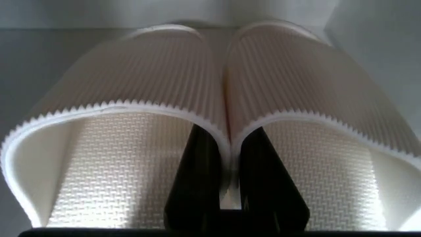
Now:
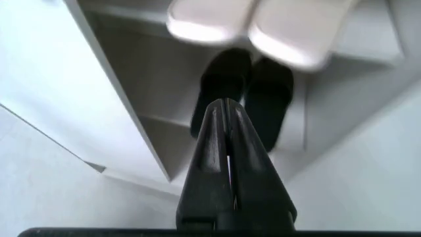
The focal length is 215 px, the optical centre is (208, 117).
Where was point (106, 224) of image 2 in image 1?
out of view
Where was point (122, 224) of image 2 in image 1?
out of view
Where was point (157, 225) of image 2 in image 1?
out of view
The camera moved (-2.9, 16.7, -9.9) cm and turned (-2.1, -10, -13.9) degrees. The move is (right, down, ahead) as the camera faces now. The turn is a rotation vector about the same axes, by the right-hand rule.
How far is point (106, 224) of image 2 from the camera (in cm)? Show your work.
Match in image 1: out of view, so can't triangulate
Estimated depth ~ 64.0 cm
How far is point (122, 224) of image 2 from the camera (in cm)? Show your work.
Match in image 1: out of view, so can't triangulate
Estimated depth ~ 63.3 cm
